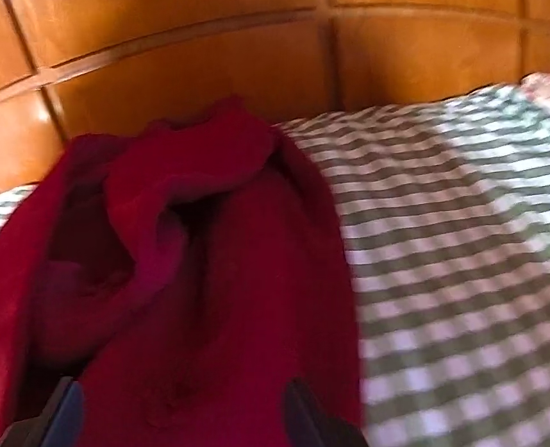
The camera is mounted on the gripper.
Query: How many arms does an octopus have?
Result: An octopus has eight arms.
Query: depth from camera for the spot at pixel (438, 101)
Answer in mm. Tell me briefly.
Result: Close to 543 millimetres.
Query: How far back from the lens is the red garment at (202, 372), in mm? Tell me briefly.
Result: Roughly 176 millimetres.
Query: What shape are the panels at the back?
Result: The panels are roughly rectangular.
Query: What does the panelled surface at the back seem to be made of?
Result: Polished brown wood
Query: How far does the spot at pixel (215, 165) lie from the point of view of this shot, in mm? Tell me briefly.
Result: I'd say 305 millimetres.
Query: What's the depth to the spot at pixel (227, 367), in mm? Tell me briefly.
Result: The camera is 178 millimetres from the spot at pixel (227, 367).
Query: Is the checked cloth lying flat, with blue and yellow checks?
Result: No, its checks are dark grey-green and whitish.
